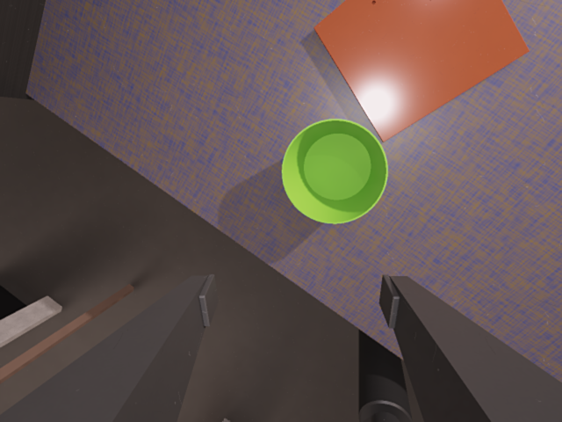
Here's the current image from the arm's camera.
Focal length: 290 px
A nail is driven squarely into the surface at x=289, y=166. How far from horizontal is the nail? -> 13 degrees
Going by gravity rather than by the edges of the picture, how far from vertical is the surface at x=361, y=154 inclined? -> 90 degrees
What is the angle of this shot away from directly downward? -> 21 degrees
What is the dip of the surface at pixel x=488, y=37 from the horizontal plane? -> 0 degrees
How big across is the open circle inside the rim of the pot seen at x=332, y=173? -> 12.9 centimeters
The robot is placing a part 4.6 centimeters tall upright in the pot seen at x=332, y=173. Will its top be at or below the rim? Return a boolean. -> true
